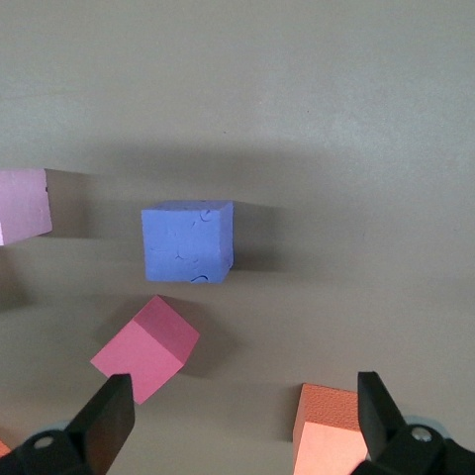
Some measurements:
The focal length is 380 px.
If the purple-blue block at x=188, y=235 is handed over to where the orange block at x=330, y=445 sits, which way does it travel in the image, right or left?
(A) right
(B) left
(A) right
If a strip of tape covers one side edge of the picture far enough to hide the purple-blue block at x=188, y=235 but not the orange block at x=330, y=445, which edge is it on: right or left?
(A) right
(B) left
(B) left
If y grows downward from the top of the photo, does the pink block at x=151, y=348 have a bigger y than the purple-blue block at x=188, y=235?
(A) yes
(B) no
(A) yes
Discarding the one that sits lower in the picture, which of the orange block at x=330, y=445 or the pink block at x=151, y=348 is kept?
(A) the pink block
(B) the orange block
(A) the pink block
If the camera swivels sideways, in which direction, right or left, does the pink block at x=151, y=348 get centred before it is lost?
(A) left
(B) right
(A) left
